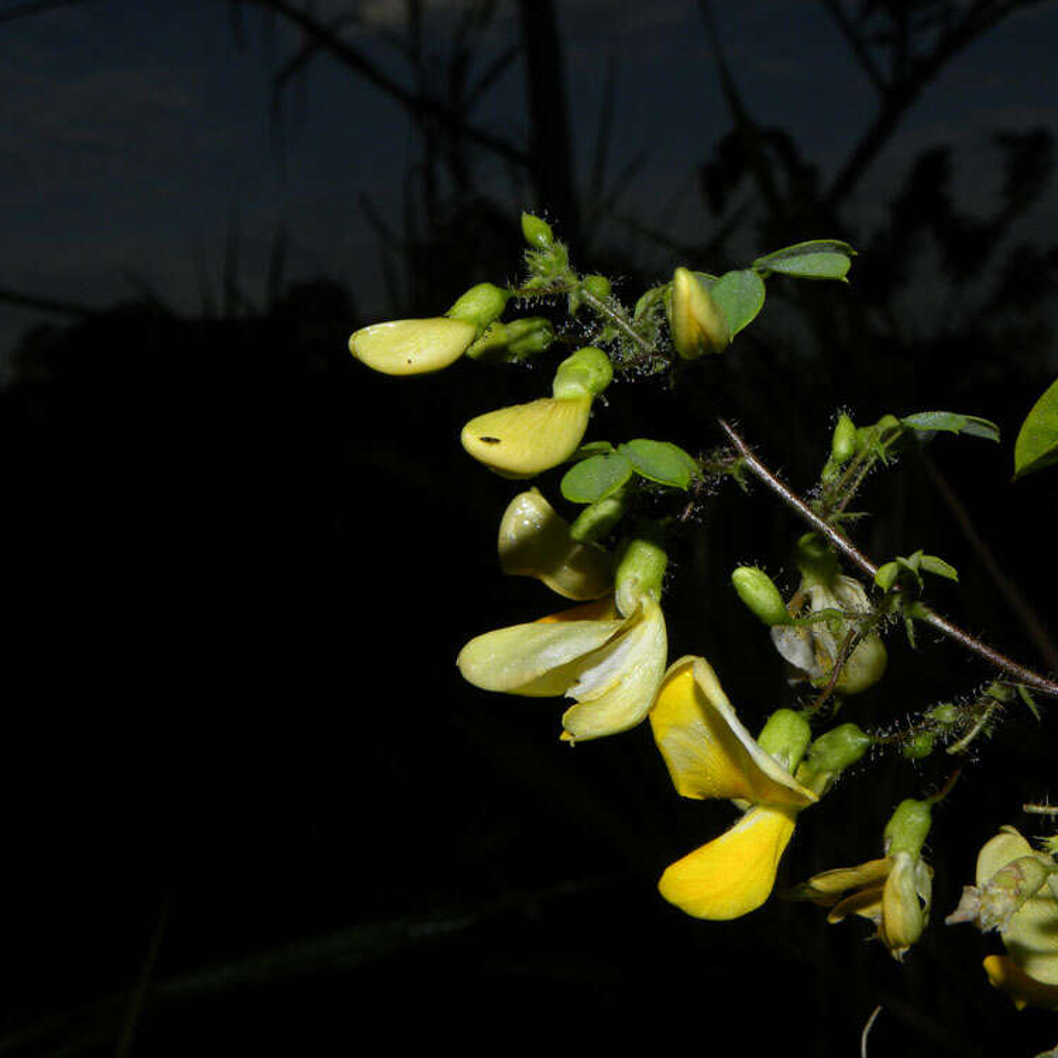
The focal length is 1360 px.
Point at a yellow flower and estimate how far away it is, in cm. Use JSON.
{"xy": [722, 775], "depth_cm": 10.6}
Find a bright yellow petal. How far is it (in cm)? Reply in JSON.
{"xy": [714, 742], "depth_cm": 10.3}
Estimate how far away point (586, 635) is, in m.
0.109
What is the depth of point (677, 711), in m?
0.102
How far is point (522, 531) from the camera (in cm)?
11.1
